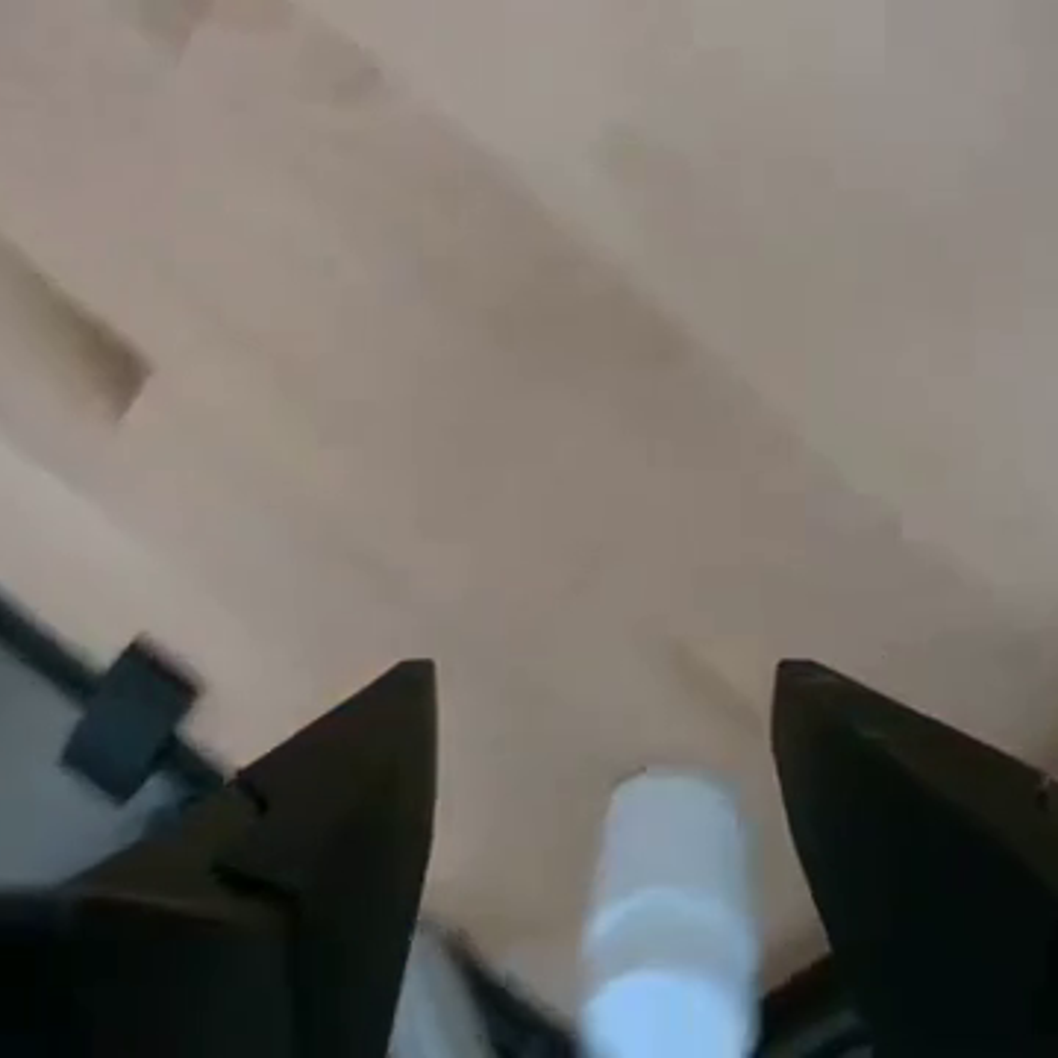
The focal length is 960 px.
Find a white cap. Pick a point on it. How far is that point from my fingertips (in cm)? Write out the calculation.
Where the fingertips would meet: pixel (600, 696), depth ≈ 10.9 cm
White cap: pixel (671, 936), depth ≈ 21.8 cm
Forward = object depth - fingertip depth = 21.8 - 10.9 = 10.9 cm
Right of the fingertips ≈ 2.7 cm
Down from the fingertips ≈ 7.4 cm
Distance = √(forward² + right² + down²) = √(10.9² + 2.7² + 7.4²) = 13.4 cm
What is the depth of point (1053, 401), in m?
0.213
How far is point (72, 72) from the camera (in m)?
0.223
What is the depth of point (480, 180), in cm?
21.7
